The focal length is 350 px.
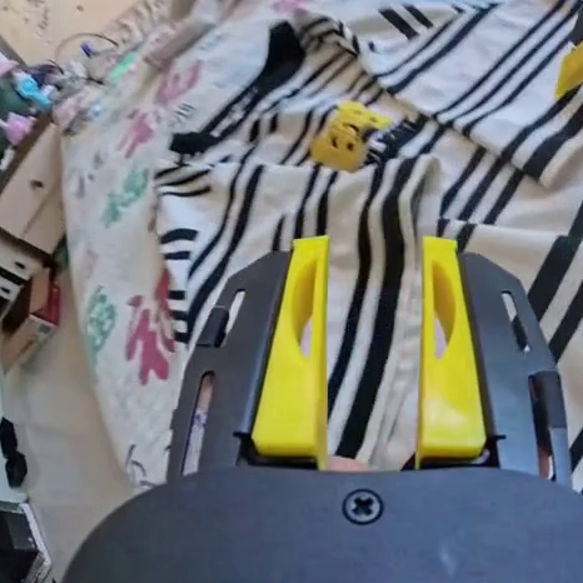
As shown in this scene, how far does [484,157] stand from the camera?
0.213 meters

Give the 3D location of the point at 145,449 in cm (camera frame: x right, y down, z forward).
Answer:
(-13.1, 13.9, 28.9)

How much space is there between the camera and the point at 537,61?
207 millimetres

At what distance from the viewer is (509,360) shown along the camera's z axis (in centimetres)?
7.0

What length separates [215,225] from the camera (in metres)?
0.330

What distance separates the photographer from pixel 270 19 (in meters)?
0.492

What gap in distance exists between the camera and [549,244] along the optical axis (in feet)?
0.553

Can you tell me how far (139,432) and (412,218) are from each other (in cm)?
29.2

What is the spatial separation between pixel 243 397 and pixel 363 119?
256mm

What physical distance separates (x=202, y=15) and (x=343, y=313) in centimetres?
73.1

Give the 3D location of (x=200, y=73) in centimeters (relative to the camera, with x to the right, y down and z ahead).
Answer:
(-17.2, -35.5, 52.0)

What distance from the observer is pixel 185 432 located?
75 mm

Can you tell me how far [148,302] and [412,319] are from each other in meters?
0.267

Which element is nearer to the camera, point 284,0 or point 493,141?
point 493,141

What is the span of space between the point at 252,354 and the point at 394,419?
5.30 inches

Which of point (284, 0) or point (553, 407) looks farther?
point (284, 0)

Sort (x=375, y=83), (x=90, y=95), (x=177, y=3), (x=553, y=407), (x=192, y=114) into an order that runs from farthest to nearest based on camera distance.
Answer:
(x=90, y=95) > (x=177, y=3) > (x=192, y=114) > (x=375, y=83) > (x=553, y=407)

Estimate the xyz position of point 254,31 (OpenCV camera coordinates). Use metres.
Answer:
(-0.086, -0.430, 0.498)

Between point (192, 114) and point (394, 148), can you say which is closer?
point (394, 148)

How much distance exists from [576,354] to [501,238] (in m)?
0.084

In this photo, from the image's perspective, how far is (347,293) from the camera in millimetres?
235

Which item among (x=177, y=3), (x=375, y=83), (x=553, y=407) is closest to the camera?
(x=553, y=407)

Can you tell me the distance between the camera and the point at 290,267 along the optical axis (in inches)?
4.17
